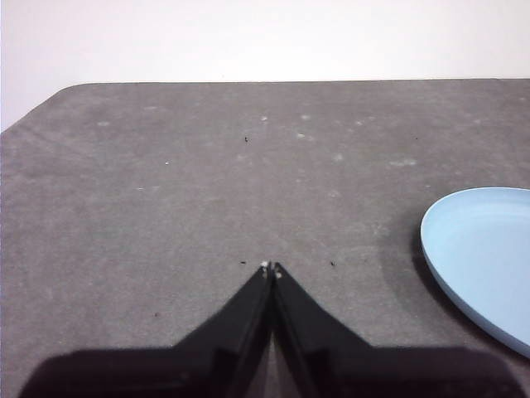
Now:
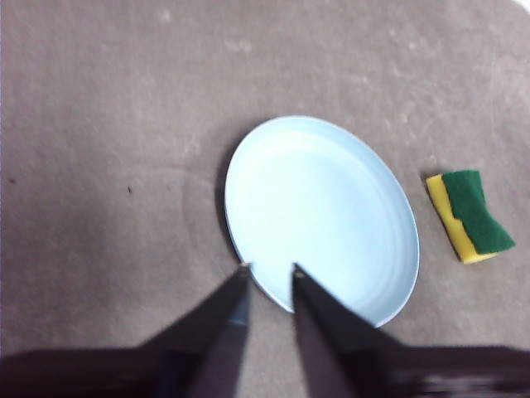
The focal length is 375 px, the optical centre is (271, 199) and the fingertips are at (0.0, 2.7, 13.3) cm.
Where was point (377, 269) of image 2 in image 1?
out of view
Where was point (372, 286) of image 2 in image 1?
out of view
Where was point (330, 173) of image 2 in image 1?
out of view
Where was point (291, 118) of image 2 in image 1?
[474, 190]
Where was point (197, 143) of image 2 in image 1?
[385, 228]
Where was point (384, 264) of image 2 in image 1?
out of view
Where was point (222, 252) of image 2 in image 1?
[439, 313]
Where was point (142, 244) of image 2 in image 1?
[351, 304]
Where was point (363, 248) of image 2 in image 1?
out of view
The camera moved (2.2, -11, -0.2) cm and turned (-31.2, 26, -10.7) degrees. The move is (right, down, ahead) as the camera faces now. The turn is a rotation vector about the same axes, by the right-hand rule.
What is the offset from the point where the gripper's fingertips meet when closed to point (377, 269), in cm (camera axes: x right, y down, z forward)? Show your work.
In image 1: out of view, so can't triangulate
Depth ≈ 34.8 cm
Right of the camera = (x − centre x) × depth ÷ focal length = (377 − 271) × 34.8 ÷ 375 = 9.8 cm
Down from the camera = (y − centre y) × depth ÷ focal length = (269 − 199) × 34.8 ÷ 375 = 6.5 cm
From the fingertips = (right, down, depth) − fingertips = (9.8, 6.5, 34.8) − (0.0, 2.7, 13.3) = (9.8, 3.8, 21.5) cm
Is that point where the fingertips would close? no
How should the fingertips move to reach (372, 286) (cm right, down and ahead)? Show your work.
In image 1: out of view, so can't triangulate
Depth ≈ 33.8 cm
Right of the camera = (x − centre x) × depth ÷ focal length = (372 − 271) × 33.8 ÷ 375 = 9.1 cm
Down from the camera = (y − centre y) × depth ÷ focal length = (286 − 199) × 33.8 ÷ 375 = 7.8 cm
From the fingertips = (right, down, depth) − fingertips = (9.1, 7.8, 33.8) − (0.0, 2.7, 13.3) = (9.1, 5.1, 20.5) cm
Is that point where the fingertips would close? no
